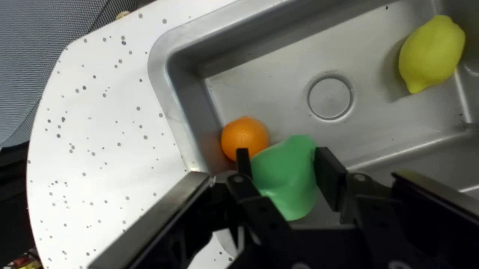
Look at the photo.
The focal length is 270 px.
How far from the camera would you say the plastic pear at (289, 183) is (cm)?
13.8 cm
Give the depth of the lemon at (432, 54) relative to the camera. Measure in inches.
7.5 in
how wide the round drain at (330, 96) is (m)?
0.037 m
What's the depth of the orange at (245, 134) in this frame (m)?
0.216 m
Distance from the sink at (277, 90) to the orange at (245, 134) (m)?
0.053 m
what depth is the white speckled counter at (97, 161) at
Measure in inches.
8.6 in
